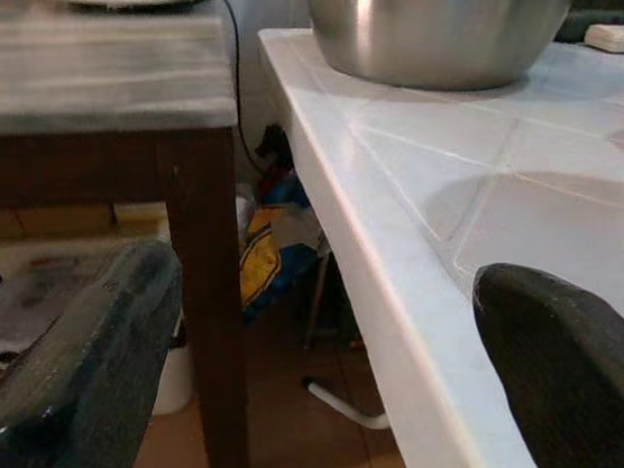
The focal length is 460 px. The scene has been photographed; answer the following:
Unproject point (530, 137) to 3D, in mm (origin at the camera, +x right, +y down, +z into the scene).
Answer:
(149, -66, 314)

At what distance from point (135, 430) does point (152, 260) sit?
3.0 cm

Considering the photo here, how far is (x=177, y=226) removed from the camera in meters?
0.406

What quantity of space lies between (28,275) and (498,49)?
87.2 cm

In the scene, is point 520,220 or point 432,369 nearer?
point 432,369

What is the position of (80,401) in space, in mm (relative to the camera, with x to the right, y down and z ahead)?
(-29, 21, 56)

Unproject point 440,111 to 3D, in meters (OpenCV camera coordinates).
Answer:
(0.099, -0.094, 0.353)

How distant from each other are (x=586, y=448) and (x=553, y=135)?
30.2cm

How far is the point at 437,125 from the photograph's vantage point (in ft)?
1.078

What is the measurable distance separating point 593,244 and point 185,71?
1.130 ft

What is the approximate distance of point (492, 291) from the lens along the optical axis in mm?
95

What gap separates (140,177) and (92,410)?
333mm

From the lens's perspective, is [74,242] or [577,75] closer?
[577,75]

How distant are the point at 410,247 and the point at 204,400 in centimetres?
46.1

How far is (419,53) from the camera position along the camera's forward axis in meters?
0.378

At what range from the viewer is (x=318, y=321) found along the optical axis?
41.44 inches

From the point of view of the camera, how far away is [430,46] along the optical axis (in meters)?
0.372

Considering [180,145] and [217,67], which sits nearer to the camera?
[180,145]

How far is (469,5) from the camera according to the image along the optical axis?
34.3cm

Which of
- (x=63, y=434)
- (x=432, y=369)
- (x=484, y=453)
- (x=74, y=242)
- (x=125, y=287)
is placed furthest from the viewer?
(x=74, y=242)

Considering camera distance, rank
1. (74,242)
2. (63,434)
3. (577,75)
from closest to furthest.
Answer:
(63,434) → (577,75) → (74,242)

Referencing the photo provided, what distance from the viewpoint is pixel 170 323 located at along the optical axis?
0.091m

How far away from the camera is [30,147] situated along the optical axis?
32.7 cm
